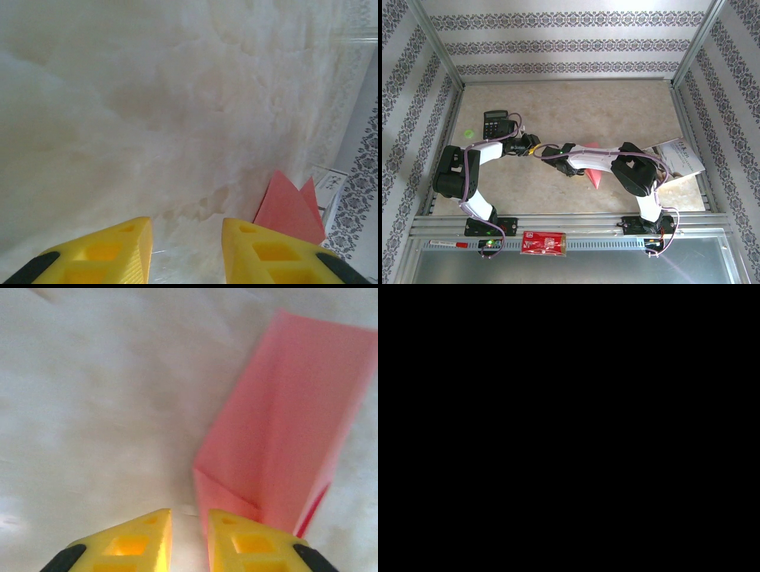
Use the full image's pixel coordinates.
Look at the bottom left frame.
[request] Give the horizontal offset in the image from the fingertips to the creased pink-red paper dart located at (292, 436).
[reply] Measured left/right from the fingertips, the creased pink-red paper dart located at (292, 436) sits 6.1 cm right.
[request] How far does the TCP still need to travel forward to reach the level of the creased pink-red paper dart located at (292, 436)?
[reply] For the fingertips to be even with the creased pink-red paper dart located at (292, 436), the arm must advance 5.4 cm.
